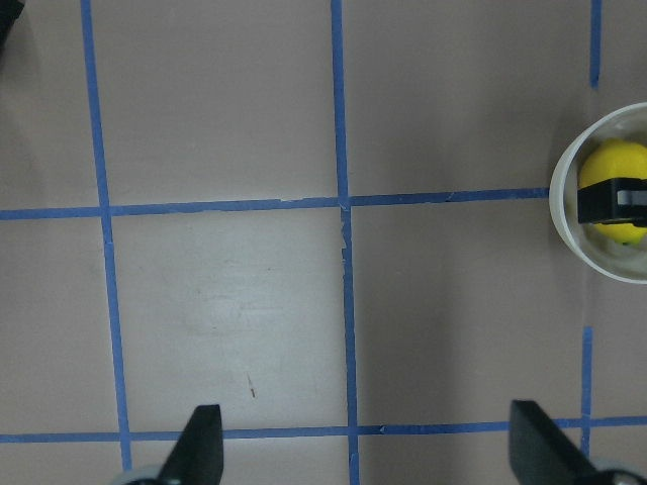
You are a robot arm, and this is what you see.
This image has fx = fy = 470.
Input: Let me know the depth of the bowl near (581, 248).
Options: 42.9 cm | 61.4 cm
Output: 42.9 cm
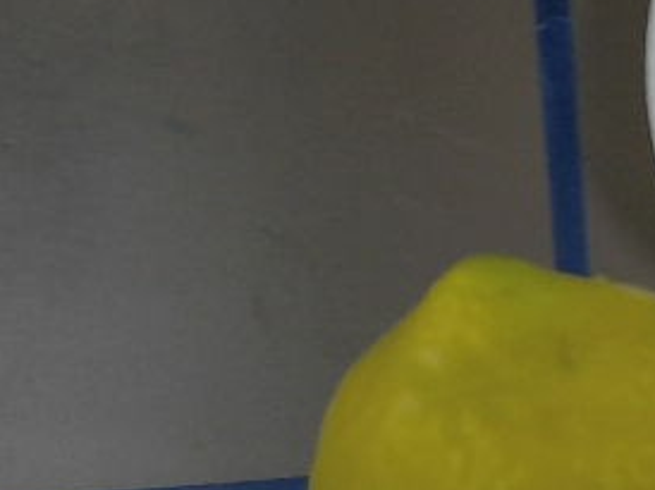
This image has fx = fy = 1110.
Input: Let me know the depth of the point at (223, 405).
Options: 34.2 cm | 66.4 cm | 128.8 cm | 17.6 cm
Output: 34.2 cm
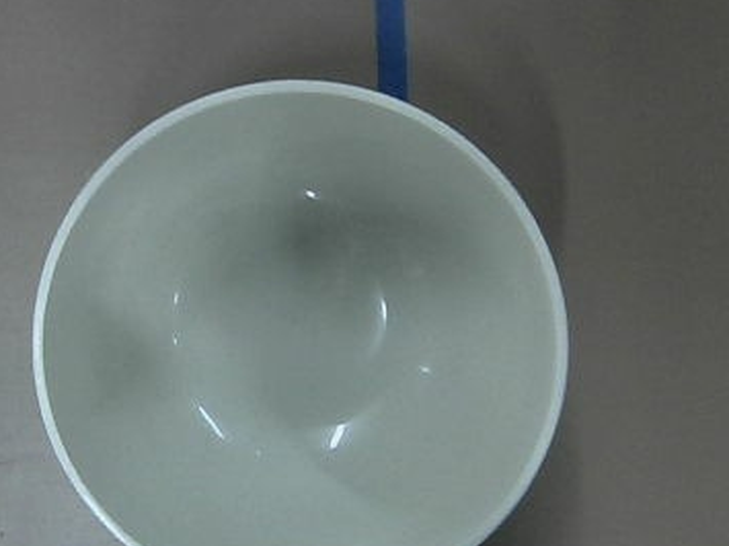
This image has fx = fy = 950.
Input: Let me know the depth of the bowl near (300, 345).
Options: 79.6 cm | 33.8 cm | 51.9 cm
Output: 33.8 cm
